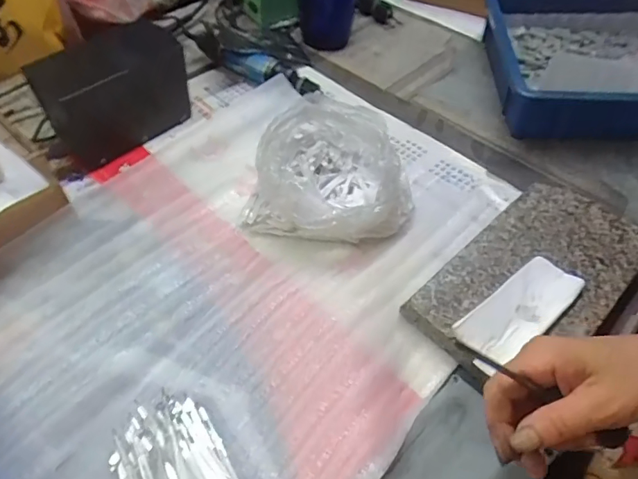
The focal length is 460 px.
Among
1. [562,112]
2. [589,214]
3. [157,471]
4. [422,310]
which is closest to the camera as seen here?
[157,471]

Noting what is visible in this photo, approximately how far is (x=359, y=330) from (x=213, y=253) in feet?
0.580

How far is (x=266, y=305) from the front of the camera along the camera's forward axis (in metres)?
0.438

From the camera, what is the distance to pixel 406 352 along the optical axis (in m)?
0.412

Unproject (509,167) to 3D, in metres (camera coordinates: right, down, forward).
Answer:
(0.234, -0.088, 0.572)

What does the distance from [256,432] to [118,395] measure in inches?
4.85

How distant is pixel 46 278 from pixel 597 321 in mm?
524

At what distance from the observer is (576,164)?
1.923ft

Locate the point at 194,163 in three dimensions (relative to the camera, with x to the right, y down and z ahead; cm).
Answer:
(-15.7, -9.5, 58.4)

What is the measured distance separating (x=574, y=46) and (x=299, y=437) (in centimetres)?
69.6

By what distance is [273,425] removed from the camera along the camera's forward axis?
0.369m

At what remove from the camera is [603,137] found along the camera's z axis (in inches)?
23.50

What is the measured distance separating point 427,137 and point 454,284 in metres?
0.245

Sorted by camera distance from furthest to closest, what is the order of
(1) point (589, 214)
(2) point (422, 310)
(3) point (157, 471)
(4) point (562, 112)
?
1. (4) point (562, 112)
2. (1) point (589, 214)
3. (2) point (422, 310)
4. (3) point (157, 471)

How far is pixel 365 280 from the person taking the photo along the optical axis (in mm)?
451

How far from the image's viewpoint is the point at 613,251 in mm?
453

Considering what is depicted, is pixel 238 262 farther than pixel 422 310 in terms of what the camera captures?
Yes

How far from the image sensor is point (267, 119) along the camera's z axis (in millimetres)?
651

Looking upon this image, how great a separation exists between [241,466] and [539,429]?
215mm

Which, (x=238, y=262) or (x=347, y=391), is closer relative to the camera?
(x=347, y=391)

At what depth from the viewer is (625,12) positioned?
0.715 meters

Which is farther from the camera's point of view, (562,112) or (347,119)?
(562,112)

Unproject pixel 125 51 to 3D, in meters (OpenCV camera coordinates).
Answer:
(-0.236, -0.229, 0.568)
